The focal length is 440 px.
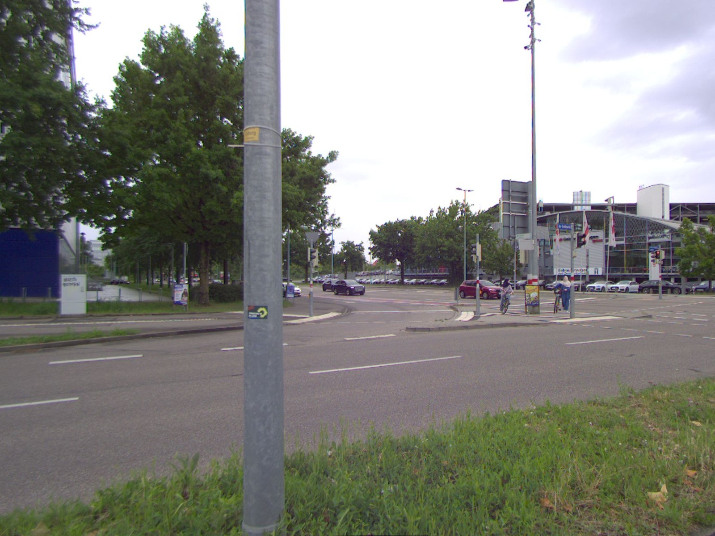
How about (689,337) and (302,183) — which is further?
(302,183)

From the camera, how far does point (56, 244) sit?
33.4 m

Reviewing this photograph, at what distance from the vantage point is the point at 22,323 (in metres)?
13.7

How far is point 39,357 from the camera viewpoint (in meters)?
8.65

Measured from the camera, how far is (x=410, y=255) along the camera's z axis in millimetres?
71798

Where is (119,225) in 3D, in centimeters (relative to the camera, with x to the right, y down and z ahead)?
(-1197, -204, 2314)

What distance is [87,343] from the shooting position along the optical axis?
10487mm

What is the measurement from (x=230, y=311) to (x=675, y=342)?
16.0m

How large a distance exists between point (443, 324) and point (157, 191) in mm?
15315

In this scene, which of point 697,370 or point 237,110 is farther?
point 697,370

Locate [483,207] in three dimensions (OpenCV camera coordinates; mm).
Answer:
(19254, -8801, 65836)

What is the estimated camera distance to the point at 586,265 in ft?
210

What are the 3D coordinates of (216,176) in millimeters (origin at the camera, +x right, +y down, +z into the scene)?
(-6824, -4323, 22089)

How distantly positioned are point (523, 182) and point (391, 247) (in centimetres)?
5051

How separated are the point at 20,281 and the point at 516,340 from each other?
35.2 metres

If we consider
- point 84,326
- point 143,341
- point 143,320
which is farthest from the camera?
point 143,320

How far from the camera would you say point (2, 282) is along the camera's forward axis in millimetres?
31825

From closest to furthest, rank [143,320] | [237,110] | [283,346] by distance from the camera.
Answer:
[237,110] < [283,346] < [143,320]

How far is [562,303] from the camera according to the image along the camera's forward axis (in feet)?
65.9

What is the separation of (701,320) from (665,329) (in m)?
3.81

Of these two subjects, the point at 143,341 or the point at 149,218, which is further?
the point at 149,218

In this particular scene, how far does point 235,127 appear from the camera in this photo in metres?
2.11

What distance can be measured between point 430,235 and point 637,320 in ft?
165
